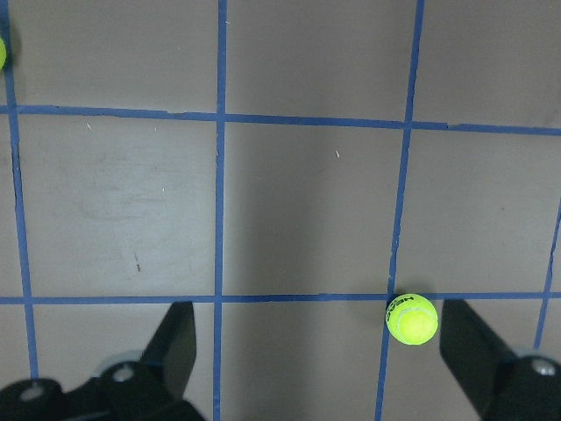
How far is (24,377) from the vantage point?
53.7 centimetres

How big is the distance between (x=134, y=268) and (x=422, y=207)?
0.390 meters

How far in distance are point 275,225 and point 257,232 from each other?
26 millimetres

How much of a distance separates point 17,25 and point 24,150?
0.454ft

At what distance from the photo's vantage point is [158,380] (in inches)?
4.19

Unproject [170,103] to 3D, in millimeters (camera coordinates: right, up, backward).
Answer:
(-141, 126, -491)

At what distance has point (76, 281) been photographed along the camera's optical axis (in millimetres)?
520

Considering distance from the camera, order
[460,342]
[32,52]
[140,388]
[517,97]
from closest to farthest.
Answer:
[140,388] < [460,342] < [32,52] < [517,97]

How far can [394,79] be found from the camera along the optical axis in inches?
20.38

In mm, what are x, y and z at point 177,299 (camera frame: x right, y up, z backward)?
(-145, -119, -541)

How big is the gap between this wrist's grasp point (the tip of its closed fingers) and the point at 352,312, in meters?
0.437

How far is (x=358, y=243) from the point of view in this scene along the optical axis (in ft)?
1.824

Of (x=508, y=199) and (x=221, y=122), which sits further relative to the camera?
(x=508, y=199)

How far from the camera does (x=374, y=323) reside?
1.912ft

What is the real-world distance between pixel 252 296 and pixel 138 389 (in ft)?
1.531

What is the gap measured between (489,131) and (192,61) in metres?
0.394

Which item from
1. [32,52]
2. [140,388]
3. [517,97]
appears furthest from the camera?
[517,97]

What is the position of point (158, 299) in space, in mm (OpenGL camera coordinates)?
(-170, -118, -538)

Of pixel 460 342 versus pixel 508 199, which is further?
pixel 508 199

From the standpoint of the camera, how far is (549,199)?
57.8 cm

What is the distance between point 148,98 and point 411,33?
332 millimetres

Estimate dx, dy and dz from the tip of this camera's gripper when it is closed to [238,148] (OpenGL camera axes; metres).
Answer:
(-0.072, 0.114, -0.352)

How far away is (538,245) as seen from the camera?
0.591 metres

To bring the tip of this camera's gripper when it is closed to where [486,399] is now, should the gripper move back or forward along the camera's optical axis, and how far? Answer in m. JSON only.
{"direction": "back", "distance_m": 0.060}

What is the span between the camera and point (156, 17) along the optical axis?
0.471 meters

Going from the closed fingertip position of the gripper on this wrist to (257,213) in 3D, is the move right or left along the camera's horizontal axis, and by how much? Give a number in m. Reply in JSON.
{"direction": "left", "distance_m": 0.051}

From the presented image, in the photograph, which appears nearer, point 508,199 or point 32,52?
point 32,52
